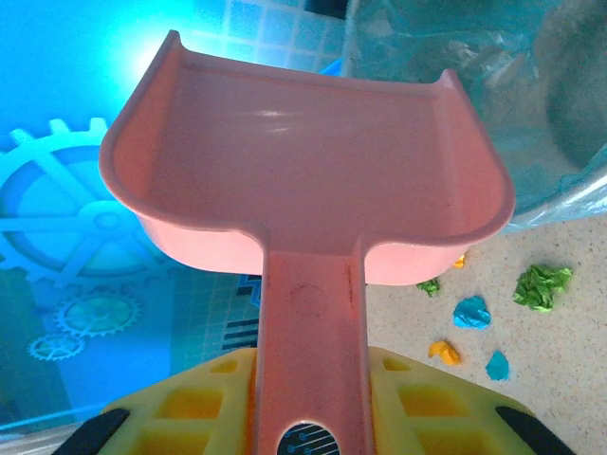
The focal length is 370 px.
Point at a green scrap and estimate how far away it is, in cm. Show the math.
Location: (541, 282)
Opposite edges: (531, 309), (549, 267)
Apparent size = sqrt((549 - 531)**2 + (309 - 267)**2) = 46 px
Physical size ~ 5.4 cm
Depth = focal length * physical size / apparent size = 370 * 5.4 / 46 = 43.4 cm
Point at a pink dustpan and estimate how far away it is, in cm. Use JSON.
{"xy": [300, 177], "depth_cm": 15.6}
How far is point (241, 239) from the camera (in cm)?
10.0
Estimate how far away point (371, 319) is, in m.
0.797
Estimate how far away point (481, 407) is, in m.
0.066
